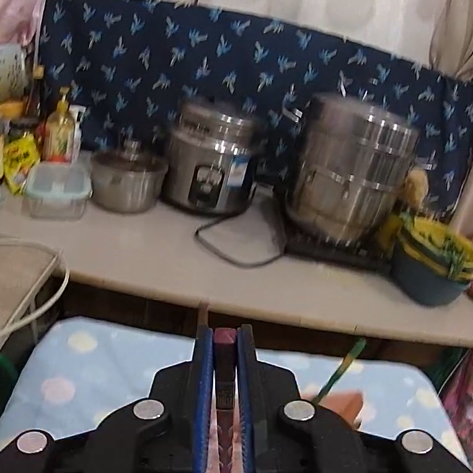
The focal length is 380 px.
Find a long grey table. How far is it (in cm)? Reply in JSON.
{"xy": [174, 262], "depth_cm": 74.6}
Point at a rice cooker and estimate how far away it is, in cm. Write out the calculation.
Pixel: (211, 166)
Edges: (205, 214), (214, 104)
Span in the image = √((214 − 205)² + (214 − 104)²) = 110 px
Real span ≈ 26.7 cm
Distance from the camera = focal length × real span / span in the image = 380 × 26.7 / 110 = 92.2 cm
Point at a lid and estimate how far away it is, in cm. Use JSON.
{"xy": [130, 156], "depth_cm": 86.0}
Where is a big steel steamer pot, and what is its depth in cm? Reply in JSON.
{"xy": [351, 172], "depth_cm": 78.8}
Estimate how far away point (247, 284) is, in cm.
73.5
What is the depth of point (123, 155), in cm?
85.8
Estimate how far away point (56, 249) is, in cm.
68.2
